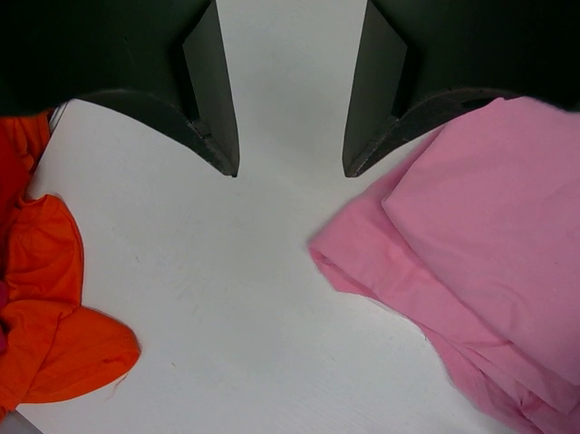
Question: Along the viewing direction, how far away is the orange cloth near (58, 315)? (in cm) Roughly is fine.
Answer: 40 centimeters

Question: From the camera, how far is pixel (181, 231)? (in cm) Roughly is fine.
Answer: 39 centimeters

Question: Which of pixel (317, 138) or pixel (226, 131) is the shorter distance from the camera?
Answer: pixel (226, 131)

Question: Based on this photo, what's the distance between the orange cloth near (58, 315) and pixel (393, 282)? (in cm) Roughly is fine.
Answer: 37 centimeters

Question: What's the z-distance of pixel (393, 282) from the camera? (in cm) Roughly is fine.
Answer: 33 centimeters

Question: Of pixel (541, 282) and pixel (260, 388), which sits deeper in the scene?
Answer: pixel (260, 388)

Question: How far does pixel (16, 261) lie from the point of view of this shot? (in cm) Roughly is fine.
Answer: 42 centimeters

